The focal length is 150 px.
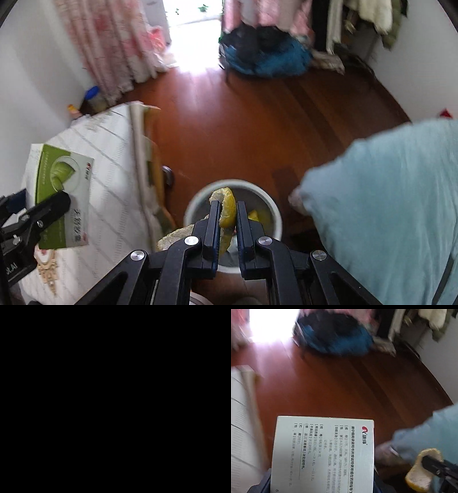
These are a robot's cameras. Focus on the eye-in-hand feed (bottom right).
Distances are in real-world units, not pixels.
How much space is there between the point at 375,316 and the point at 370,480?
165.5 cm

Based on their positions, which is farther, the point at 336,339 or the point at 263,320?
the point at 263,320

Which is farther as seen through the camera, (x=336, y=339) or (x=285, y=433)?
(x=336, y=339)

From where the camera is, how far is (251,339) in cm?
109.6

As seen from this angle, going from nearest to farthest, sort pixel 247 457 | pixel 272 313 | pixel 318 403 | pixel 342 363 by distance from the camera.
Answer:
pixel 247 457, pixel 318 403, pixel 342 363, pixel 272 313

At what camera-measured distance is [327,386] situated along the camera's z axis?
99.4 centimetres

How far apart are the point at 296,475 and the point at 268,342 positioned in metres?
1.332

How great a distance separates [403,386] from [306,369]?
863mm

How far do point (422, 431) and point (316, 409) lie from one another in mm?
615

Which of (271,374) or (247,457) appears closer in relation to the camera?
(247,457)

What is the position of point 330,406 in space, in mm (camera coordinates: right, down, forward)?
(-86, 32, 899)

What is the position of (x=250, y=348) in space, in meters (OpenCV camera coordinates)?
(-0.739, -0.476, 1.021)

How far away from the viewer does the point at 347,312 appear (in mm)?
1235

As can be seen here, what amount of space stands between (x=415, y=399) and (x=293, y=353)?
1.102 metres

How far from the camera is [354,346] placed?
3.802ft

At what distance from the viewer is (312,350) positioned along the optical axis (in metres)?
1.194

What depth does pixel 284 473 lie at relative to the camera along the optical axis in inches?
3.12

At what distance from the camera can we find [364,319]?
120.7 centimetres

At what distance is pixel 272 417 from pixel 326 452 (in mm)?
744

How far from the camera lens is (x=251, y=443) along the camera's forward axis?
0.241 meters

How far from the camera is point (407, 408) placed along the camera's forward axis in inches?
45.40

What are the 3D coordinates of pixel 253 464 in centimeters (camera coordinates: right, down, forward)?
(-16.2, 11.0, 21.7)

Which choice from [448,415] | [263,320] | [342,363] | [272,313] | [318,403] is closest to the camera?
[448,415]
